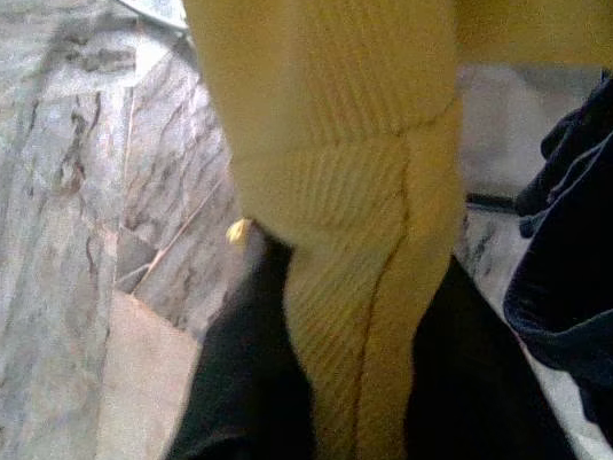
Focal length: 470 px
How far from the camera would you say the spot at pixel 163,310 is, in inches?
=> 30.9 inches
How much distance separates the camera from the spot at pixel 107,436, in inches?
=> 28.5 inches
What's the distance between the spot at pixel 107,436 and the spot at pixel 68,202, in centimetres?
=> 42.6 centimetres
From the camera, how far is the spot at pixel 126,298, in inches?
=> 31.4 inches
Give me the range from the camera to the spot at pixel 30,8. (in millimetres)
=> 1051 millimetres
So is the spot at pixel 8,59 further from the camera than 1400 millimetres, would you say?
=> no
